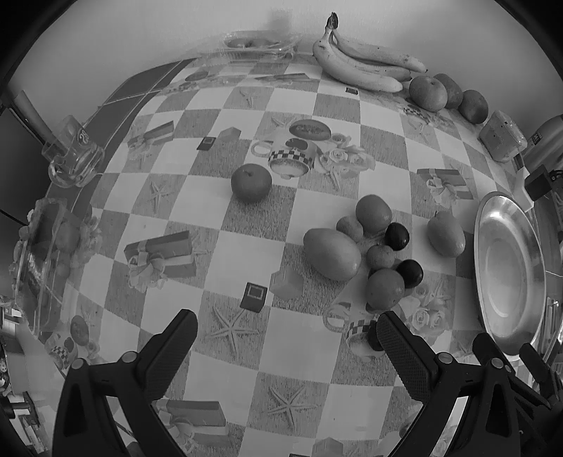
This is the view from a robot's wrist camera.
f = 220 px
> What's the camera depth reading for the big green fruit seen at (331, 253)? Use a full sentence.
The big green fruit seen at (331, 253) appears at a camera distance of 6.4 inches.
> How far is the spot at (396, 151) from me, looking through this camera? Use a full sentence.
The range from the camera to the spot at (396, 151) is 9.1 inches.
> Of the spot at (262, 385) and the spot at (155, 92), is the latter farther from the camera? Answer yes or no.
Yes.
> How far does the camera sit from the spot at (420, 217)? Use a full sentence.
The spot at (420, 217) sits 8.2 inches from the camera.
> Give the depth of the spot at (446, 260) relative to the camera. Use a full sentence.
From where the picture was taken, the spot at (446, 260) is about 7.6 inches away.
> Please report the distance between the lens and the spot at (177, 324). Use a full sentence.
From where the picture was taken, the spot at (177, 324) is about 3.4 inches away.
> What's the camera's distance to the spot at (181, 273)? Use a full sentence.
The z-distance from the camera to the spot at (181, 273) is 7.7 inches.
